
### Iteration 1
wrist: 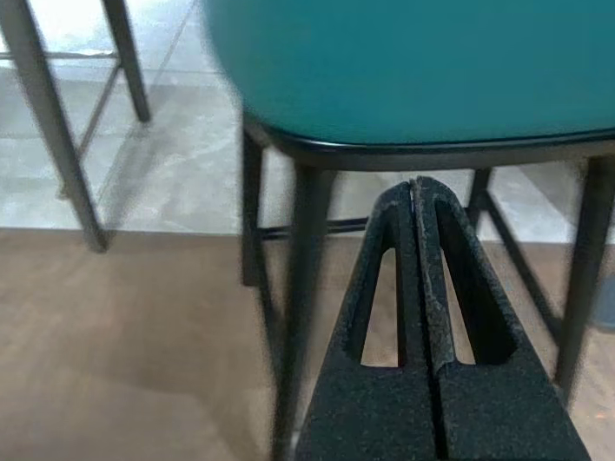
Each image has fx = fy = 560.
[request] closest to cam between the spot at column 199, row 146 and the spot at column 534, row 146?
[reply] the spot at column 534, row 146
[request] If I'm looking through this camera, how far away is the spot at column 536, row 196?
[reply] 116.5 cm
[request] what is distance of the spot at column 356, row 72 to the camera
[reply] 30.6 cm

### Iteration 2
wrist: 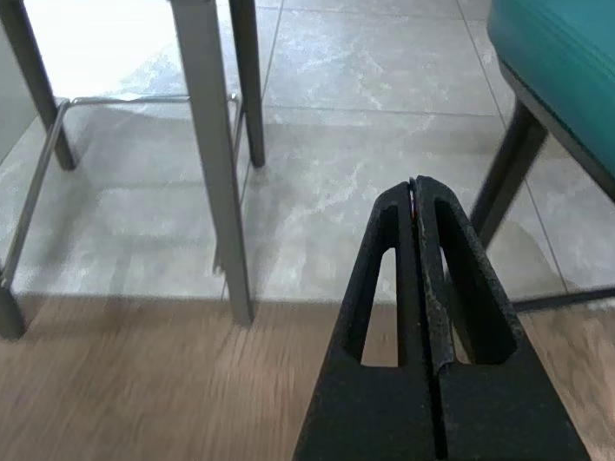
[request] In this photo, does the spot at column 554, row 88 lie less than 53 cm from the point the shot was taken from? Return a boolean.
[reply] true
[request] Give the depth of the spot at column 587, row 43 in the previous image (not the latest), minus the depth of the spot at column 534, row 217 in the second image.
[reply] -83.1 cm

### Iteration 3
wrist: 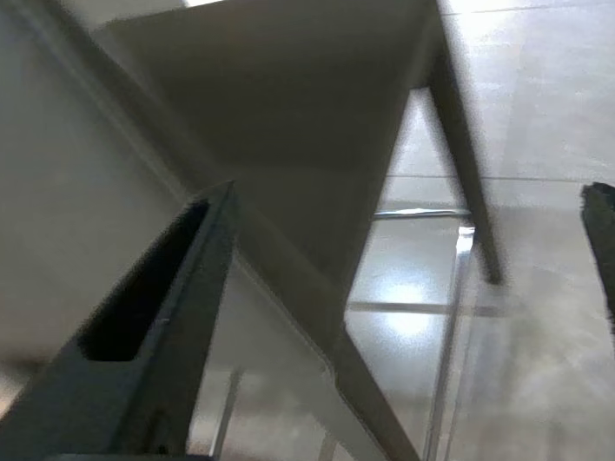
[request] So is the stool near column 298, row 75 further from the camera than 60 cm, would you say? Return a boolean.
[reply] false
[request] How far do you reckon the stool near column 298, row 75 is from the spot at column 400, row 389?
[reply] 58.9 cm
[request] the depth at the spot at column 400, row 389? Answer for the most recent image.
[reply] 88.6 cm
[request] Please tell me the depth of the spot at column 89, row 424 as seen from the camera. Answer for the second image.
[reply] 82.8 cm
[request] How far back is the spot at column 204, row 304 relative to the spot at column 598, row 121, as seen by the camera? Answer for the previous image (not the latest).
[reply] 64.3 cm
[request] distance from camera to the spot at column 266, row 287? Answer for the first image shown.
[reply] 75.8 cm
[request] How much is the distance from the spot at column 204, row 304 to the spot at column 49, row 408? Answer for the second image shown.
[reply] 26.8 cm
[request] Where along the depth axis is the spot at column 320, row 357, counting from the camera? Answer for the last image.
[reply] 32.6 cm
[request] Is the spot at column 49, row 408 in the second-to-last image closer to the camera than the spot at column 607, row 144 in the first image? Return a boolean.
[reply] false
